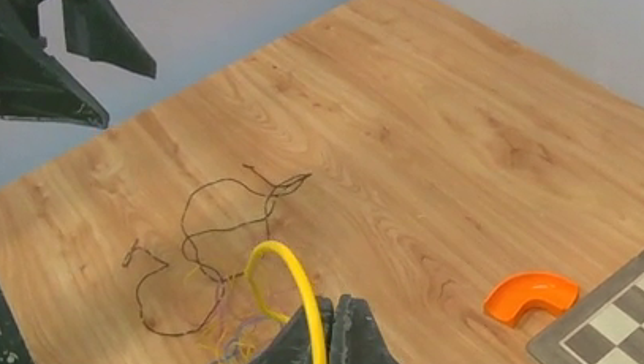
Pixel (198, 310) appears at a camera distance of 69.5 cm.
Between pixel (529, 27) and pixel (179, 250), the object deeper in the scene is pixel (529, 27).
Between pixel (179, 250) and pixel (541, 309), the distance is 39.3 cm.
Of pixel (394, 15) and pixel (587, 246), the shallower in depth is pixel (587, 246).
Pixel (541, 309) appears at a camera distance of 61.0 cm.
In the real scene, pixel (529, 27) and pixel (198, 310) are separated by 54.8 cm, point to point.
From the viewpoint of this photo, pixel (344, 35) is 100.6 cm away.
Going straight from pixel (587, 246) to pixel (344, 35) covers 50.1 cm.
